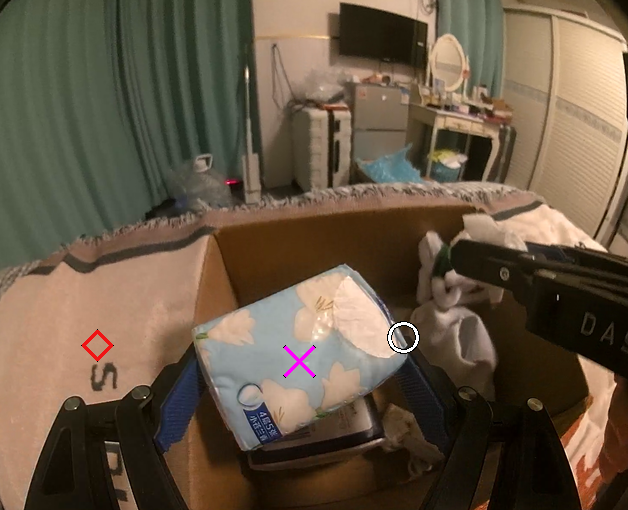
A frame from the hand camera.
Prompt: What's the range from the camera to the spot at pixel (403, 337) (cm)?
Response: 9.8 cm.

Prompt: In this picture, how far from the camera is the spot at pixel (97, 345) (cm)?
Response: 19.6 cm.

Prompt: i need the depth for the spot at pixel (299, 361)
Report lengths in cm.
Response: 8.8 cm.

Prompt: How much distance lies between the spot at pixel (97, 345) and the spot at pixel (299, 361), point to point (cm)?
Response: 25.4 cm.

